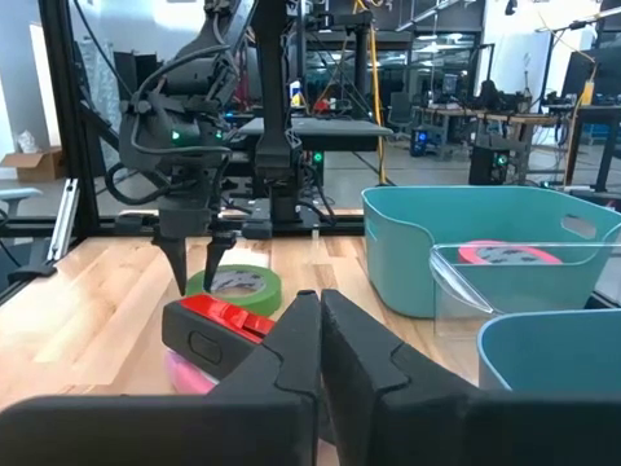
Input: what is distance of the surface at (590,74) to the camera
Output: 3.62 metres from the camera.
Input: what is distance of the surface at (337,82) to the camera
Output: 1.75 metres from the camera.
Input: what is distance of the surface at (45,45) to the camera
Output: 0.63 metres from the camera.
